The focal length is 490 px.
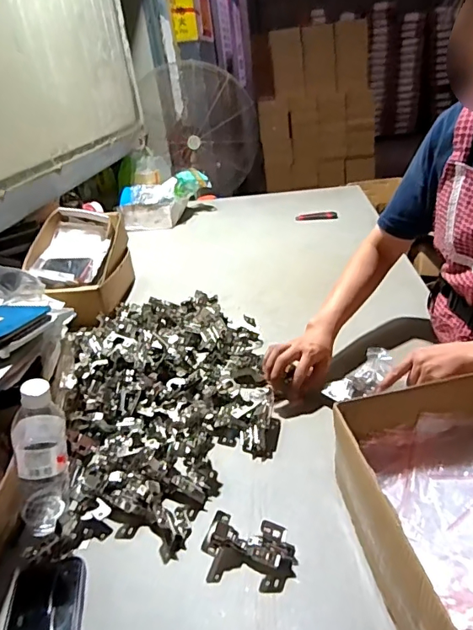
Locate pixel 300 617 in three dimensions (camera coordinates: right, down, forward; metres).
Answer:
(0.069, 0.326, 0.534)

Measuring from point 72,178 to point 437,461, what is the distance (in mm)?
1271

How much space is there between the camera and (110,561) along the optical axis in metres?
0.622

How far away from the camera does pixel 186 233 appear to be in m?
1.832

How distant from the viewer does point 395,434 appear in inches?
26.43

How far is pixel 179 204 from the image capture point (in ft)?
6.142

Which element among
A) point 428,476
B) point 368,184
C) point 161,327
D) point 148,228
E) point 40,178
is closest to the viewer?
point 428,476

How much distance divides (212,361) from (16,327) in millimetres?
399

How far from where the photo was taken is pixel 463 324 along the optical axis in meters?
0.850

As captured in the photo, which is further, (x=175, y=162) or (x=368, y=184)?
(x=175, y=162)

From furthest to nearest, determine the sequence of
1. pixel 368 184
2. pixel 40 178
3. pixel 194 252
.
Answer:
1. pixel 368 184
2. pixel 194 252
3. pixel 40 178

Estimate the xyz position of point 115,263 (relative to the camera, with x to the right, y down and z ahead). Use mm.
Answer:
(-311, -133, 1262)

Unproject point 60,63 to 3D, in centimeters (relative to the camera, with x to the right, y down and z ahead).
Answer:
(-52.9, -75.7, 147.3)

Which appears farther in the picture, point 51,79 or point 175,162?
point 175,162

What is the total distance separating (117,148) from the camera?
76.74 inches

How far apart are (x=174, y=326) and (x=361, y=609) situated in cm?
65.7

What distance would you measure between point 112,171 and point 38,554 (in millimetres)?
1792

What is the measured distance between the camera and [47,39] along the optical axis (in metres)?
1.408

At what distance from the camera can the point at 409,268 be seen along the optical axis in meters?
1.210

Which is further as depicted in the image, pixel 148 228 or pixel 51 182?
pixel 148 228

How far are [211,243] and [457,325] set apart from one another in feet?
3.321

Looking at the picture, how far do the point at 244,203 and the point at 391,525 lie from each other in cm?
170.5

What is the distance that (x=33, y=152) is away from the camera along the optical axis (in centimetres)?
129.3
